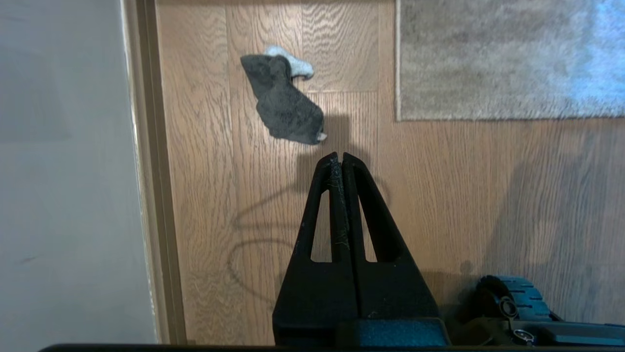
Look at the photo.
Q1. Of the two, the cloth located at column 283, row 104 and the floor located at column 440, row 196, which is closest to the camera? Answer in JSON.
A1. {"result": "cloth"}

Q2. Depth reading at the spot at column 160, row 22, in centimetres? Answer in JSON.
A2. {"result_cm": 53.4}

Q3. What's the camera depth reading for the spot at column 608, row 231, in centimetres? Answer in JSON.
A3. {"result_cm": 58.5}

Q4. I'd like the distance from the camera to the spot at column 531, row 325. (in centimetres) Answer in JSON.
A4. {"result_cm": 41.5}

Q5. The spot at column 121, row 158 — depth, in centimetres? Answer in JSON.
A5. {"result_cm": 45.8}

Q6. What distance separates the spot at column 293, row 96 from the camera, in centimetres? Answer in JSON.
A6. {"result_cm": 47.8}

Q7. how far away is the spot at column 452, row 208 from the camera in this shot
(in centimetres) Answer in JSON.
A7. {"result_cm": 58.2}

